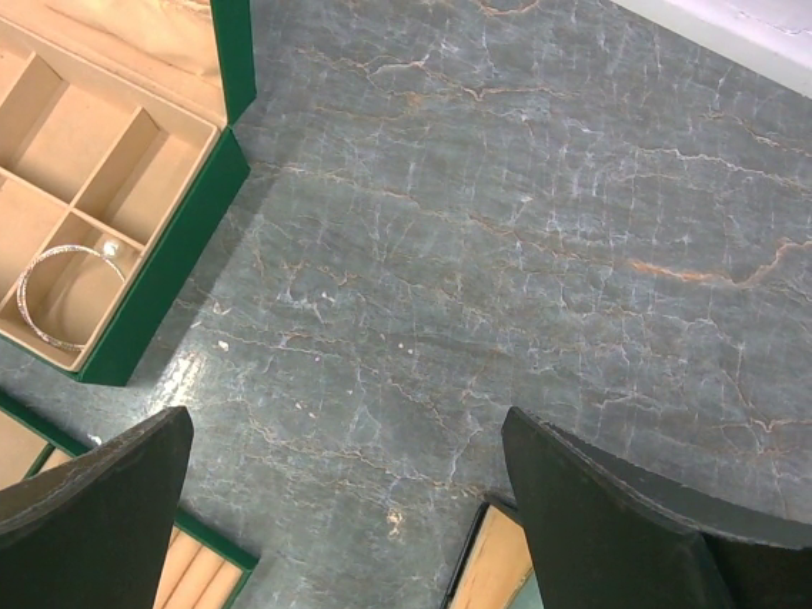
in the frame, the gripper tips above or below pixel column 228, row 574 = above
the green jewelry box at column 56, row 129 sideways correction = 8.0 inches to the left
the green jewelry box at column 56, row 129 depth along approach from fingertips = 11.3 inches
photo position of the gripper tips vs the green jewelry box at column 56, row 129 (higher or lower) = lower
